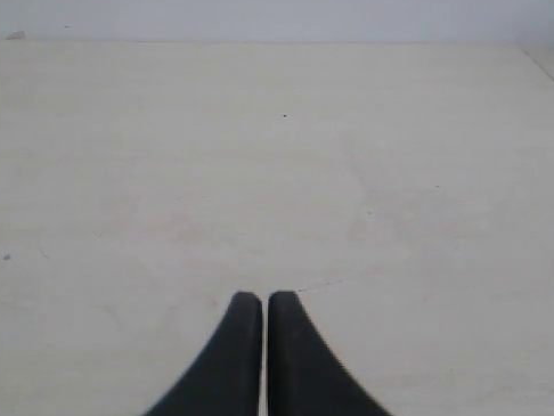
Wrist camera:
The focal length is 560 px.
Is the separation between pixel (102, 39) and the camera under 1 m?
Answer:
yes
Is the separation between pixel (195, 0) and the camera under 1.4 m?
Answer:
yes
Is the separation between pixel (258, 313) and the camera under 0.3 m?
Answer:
yes
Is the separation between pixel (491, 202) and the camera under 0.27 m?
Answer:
no
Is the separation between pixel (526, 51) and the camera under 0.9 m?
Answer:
yes
